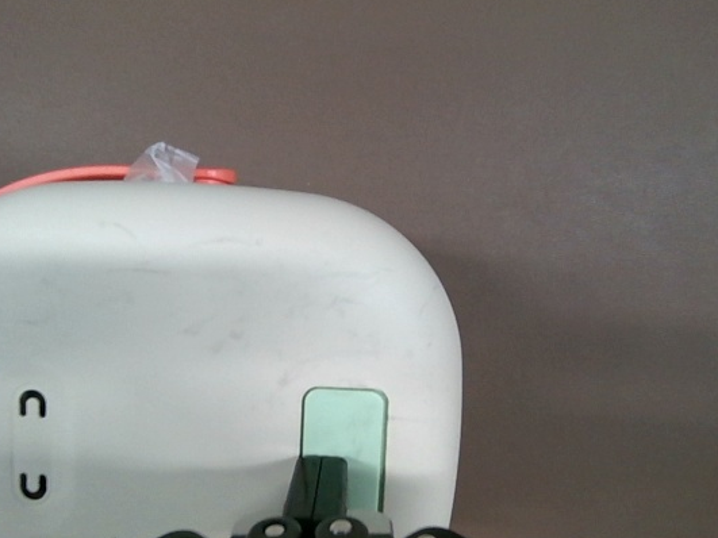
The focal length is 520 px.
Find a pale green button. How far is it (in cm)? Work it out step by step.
Pixel: (349, 421)
Opposite edges: (301, 446), (386, 450)
Size in the image = √((386 - 301)² + (450 - 446)²) = 85 px
True size ≈ 2.5 cm
Distance from the camera = focal length × true size / size in the image = 520 × 2.5 / 85 = 15.3 cm
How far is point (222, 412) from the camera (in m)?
0.154
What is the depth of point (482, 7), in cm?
31.8
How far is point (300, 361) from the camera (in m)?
0.153
